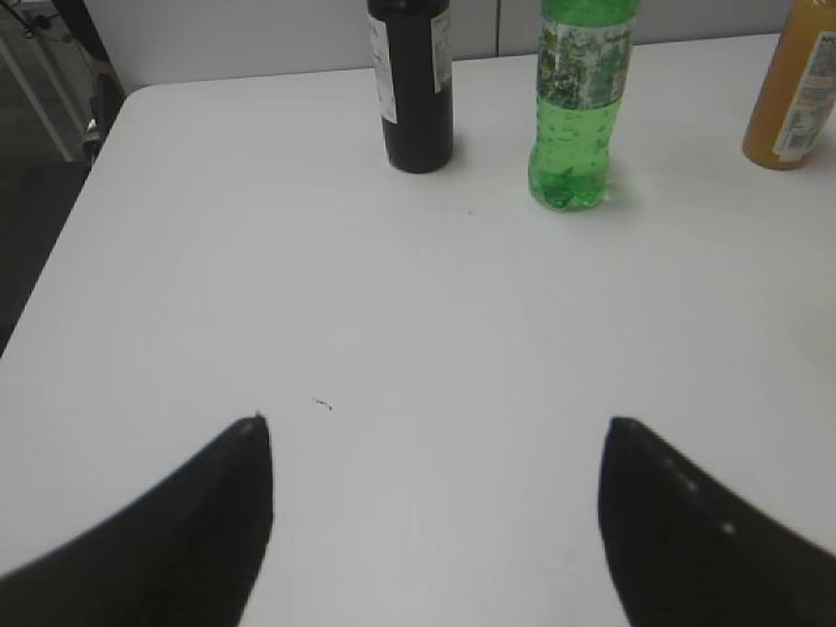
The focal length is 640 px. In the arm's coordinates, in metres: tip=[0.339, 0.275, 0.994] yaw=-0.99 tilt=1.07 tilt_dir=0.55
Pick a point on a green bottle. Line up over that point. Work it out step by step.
Green bottle: at (588, 33)
Going straight down, the gripper lands: below the image
Error right in the image ≈ 0.095 m
Error up in the image ≈ 0.309 m
Image right, in the arm's axes = (cos(yaw), sin(yaw)) = (cos(-0.99), sin(-0.99)) = (0.549, -0.836)
Image up, in the arm's axes = (-sin(yaw), cos(yaw)) = (0.836, 0.549)
Move = error right × image right + error up × image up = 0.095 × (0.549, -0.836) + 0.309 × (0.836, 0.549) = (0.310, 0.090) m
Goal = tip + move = (0.339, 0.275) + (0.310, 0.090) = (0.649, 0.365) m
Distance to move = √(0.310² + 0.090²) = 0.323 m
Lined up before moving (within 0.02 m)? 0.323 ≥ 0.02, so no
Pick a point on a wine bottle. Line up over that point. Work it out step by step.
Wine bottle: at (410, 29)
Going straight down, the gripper lands: below the image
Error right in the image ≈ -0.008 m
Error up in the image ≈ 0.365 m
Image right, in the arm's axes = (cos(yaw), sin(yaw)) = (cos(-0.99), sin(-0.99)) = (0.549, -0.836)
Image up, in the arm's axes = (-sin(yaw), cos(yaw)) = (0.836, 0.549)
Move = error right × image right + error up × image up = -0.008 × (0.549, -0.836) + 0.365 × (0.836, 0.549) = (0.301, 0.207) m
Goal = tip + move = (0.339, 0.275) + (0.301, 0.207) = (0.640, 0.482) m
Distance to move = √(0.301² + 0.207²) = 0.365 m
Lined up before moving (within 0.02 m)? 0.365 ≥ 0.02, so no
